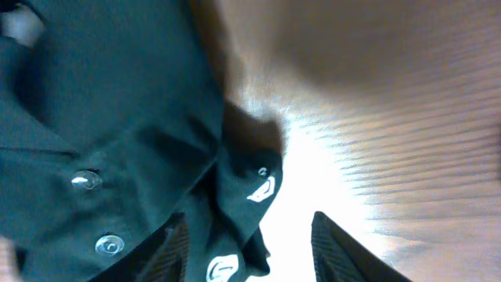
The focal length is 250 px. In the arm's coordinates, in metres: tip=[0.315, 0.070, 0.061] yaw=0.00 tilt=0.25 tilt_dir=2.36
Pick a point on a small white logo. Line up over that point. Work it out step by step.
Small white logo: pixel (264, 191)
Spot straight below the gripper: (263, 182)
Gap right in the picture: about 0.000 m
Gap up in the picture: about -0.006 m
Picture right, in the arm's axes = (cos(yaw), sin(yaw)) = (cos(0.00), sin(0.00)) = (1.000, 0.000)
Picture up, in the arm's axes = (-sin(yaw), cos(yaw)) = (0.000, 1.000)
Move = gap right * picture right + gap up * picture up = 0.000 * (1.000, 0.000) + (-0.006) * (0.000, 1.000) = (0.000, -0.006) m
Goal = tip + move = (0.315, 0.070) + (0.000, -0.006) = (0.315, 0.064) m
Length of the move = sqrt(0.000^2 + (-0.006)^2) = 0.006 m
Lined up already (within 0.02 m)? 0.006 < 0.02, so yes
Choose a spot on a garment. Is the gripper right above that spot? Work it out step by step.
Garment: pixel (122, 164)
Spot straight below the gripper: (263, 182)
Gap right in the picture: about -0.073 m
Gap up in the picture: about 0.012 m
Picture right, in the arm's axes = (cos(yaw), sin(yaw)) = (cos(0.00), sin(0.00)) = (1.000, 0.000)
Picture up, in the arm's axes = (-sin(yaw), cos(yaw)) = (0.000, 1.000)
Move = gap right * picture right + gap up * picture up = -0.073 * (1.000, 0.000) + 0.012 * (0.000, 1.000) = (-0.073, 0.012) m
Goal = tip + move = (0.315, 0.070) + (-0.073, 0.012) = (0.242, 0.082) m
Length of the move = sqrt((-0.073)^2 + 0.012^2) = 0.074 m
Lined up (within 0.02 m)? 0.074 >= 0.02, so no
